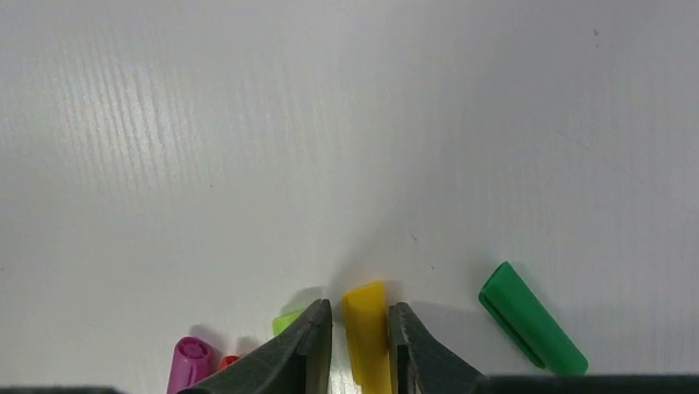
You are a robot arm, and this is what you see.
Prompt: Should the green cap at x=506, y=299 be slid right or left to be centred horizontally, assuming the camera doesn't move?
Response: Left.

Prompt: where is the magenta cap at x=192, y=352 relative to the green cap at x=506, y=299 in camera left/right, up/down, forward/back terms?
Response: 10.3 cm to the left, then 2.0 cm down, then 1.9 cm forward.

